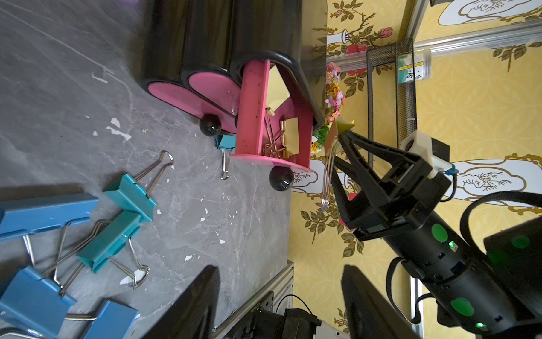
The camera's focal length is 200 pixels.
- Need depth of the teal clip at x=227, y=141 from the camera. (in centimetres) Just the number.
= 35.8
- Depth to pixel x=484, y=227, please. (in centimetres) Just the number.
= 56.3
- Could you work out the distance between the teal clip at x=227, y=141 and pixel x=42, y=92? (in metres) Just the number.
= 0.221
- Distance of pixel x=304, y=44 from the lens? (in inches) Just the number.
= 7.3
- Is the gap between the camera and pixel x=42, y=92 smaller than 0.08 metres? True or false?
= false
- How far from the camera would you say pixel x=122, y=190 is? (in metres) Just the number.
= 0.201
